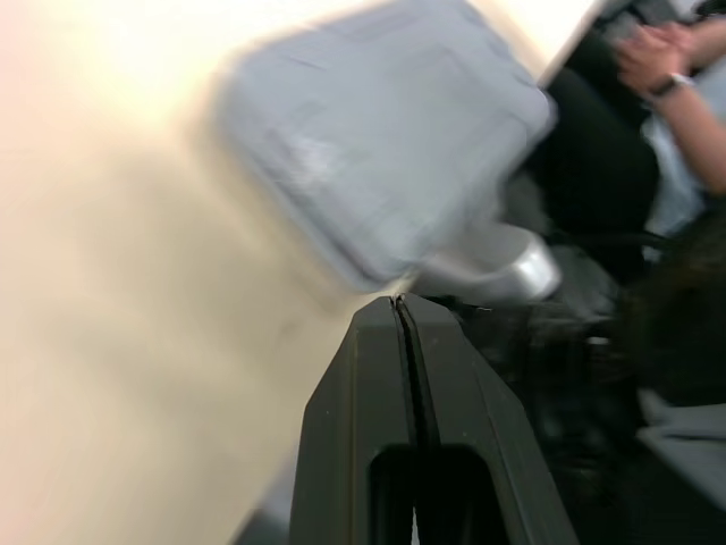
<question>Find the real distance, not the image one, between the surface at column 545, row 270 and the surface at column 368, row 401. Reply in plain English.</question>
<answer>Roughly 15.5 in in a straight line.</answer>
<question>What's the as-the-crow-flies distance from the surface at column 459, row 404 to the surface at column 342, row 34? Reply in plain English.</question>
<answer>About 7.6 in, straight-line.</answer>
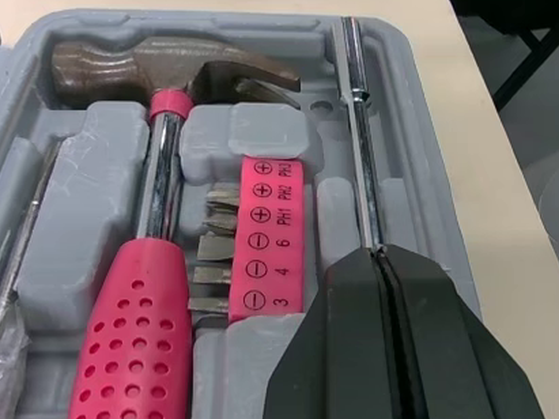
<question>Find the real distance, not the image one, between the surface at column 461, row 365 and the surface at column 86, row 128. Reply in plain English.</question>
<answer>Roughly 4.9 in in a straight line.</answer>
<question>What's the as-the-crow-flies distance from the surface at column 144, row 302 to the surface at column 336, row 109? Reply in plain English.</question>
<answer>About 3.3 in, straight-line.</answer>
